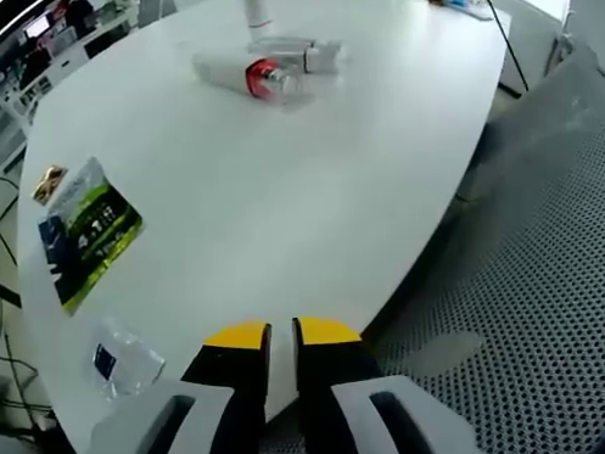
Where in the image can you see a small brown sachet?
(49, 184)

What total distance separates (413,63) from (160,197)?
14.48 inches

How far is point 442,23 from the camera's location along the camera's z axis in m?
0.433

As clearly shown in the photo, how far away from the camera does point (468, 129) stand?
220mm

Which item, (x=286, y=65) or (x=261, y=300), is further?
(x=286, y=65)

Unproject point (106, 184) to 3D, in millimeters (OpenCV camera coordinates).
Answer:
(-200, -39, 207)

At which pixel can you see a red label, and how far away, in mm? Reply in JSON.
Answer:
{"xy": [252, 76], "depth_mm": 234}

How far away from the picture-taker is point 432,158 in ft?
0.660

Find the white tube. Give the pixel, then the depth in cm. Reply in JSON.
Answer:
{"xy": [257, 12], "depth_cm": 30.3}

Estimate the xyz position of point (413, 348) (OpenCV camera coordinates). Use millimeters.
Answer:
(68, 75, 134)

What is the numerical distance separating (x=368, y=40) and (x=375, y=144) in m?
0.272

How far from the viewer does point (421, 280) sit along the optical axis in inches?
6.18

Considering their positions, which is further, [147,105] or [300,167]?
[147,105]

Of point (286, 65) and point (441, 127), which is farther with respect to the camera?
point (286, 65)

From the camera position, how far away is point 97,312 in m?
0.146

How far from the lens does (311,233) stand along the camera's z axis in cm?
17.4

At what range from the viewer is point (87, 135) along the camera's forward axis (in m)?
0.267

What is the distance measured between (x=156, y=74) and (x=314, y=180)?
371mm

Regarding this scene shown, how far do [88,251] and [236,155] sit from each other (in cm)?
16.4

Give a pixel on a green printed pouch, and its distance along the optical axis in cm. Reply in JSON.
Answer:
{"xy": [85, 228], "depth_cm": 18.1}

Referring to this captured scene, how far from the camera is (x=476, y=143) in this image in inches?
8.24

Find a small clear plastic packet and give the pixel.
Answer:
(124,362)
